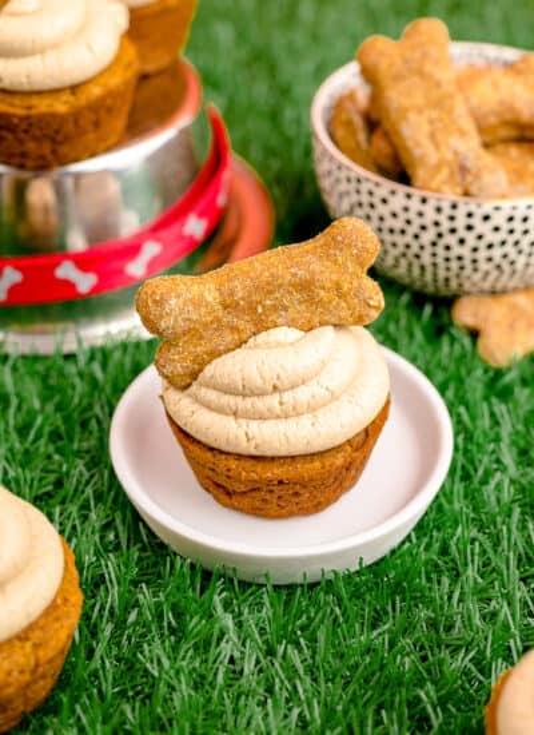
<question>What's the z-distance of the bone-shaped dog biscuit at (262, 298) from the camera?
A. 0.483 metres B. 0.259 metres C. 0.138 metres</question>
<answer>A</answer>
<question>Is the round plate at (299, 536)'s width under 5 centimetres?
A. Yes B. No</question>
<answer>B</answer>
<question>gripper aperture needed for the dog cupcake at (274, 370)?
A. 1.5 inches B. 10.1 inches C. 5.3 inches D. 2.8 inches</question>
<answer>D</answer>
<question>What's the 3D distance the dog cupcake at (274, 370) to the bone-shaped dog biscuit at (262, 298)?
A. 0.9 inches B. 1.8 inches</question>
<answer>A</answer>
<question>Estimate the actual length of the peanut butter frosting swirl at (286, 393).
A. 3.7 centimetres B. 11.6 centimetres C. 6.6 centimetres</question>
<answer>C</answer>
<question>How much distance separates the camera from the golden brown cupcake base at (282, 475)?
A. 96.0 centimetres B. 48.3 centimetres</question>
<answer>B</answer>
